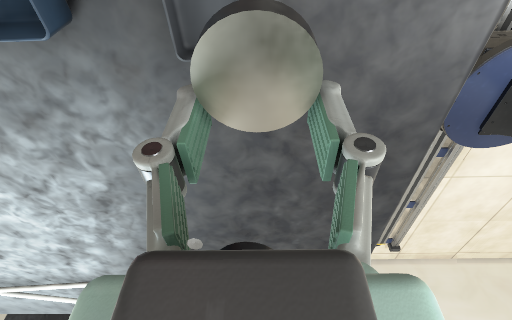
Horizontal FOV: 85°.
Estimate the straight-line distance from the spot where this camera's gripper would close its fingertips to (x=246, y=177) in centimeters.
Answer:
34.4

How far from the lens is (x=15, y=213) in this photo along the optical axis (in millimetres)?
558

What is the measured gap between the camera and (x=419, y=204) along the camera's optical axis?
1662mm

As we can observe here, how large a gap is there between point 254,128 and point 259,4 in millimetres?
54

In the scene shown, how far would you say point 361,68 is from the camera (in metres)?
0.333

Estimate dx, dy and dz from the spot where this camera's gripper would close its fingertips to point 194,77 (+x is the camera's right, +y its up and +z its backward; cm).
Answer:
(-2.7, 1.5, 1.7)

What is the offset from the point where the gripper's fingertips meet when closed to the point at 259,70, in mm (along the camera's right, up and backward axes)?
(0, 17, 20)

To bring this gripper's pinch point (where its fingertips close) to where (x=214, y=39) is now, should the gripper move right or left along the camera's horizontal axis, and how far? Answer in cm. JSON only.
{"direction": "left", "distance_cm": 1.7}

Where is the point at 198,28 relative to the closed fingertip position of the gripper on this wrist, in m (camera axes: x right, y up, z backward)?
(-0.063, 0.121, -0.164)

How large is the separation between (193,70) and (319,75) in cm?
5.2

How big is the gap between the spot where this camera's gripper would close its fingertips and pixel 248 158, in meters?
0.308

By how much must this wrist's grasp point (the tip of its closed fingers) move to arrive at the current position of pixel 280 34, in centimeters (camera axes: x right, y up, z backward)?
(0.8, 2.7, 3.0)

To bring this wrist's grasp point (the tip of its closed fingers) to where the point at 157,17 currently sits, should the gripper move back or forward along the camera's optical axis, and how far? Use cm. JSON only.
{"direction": "forward", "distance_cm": 16.0}

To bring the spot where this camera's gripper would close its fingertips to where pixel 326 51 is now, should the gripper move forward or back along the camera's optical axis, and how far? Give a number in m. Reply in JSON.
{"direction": "forward", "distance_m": 0.184}

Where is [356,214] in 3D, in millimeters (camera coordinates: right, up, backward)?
(29, -16, -81)

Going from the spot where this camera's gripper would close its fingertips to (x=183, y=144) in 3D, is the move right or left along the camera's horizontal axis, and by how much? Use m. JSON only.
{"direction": "left", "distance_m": 0.029}

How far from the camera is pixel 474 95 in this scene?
905mm

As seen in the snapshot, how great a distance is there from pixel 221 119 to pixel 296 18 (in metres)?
0.054

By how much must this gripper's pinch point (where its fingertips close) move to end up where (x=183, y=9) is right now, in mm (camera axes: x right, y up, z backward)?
(-76, 134, -151)

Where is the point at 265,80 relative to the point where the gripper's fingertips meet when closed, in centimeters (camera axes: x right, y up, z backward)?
(0.3, 1.4, 1.7)
